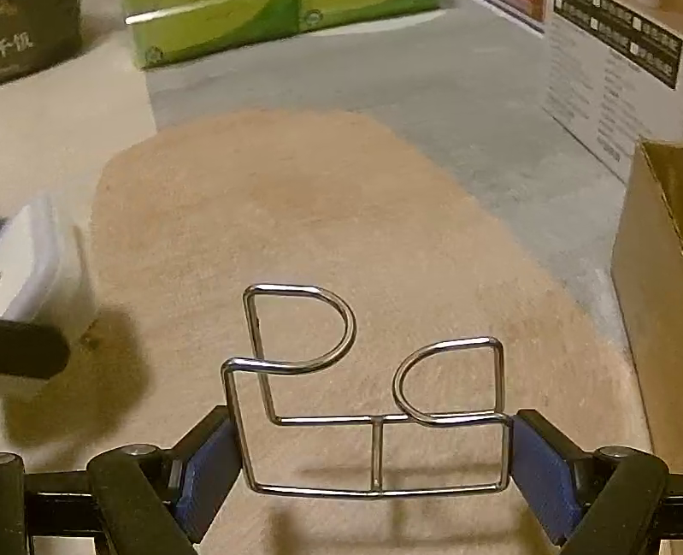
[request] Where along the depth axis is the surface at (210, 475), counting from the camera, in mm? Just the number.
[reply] 109
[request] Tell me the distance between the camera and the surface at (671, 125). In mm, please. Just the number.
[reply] 253
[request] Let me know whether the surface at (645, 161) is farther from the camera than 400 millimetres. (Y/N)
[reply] N
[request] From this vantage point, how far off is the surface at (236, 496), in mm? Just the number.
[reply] 195
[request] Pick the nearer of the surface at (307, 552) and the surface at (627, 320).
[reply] surface at (307, 552)
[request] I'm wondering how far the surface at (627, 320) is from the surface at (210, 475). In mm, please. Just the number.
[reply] 176
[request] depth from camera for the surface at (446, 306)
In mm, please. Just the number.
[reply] 250
